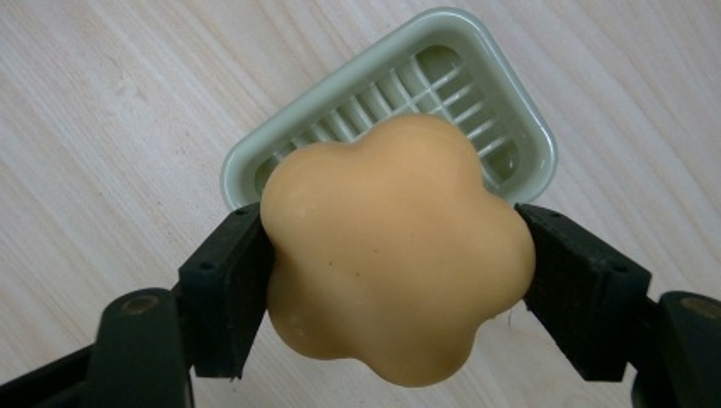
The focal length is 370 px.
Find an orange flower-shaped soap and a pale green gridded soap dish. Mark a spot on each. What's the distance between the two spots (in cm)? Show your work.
Orange flower-shaped soap: pixel (407, 259), depth ≈ 6.8 cm
Pale green gridded soap dish: pixel (434, 70), depth ≈ 15.8 cm
Gap in the image plane ≈ 7.1 cm
Depth gap = 15.8 - 6.8 = 9.0 cm
Total distance = √(gap in the image plane² + depth gap²) = √(7.1² + 9.0²) = 11.5 cm
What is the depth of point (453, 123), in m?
0.16
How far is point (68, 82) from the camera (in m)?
0.17
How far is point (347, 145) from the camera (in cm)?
7.6
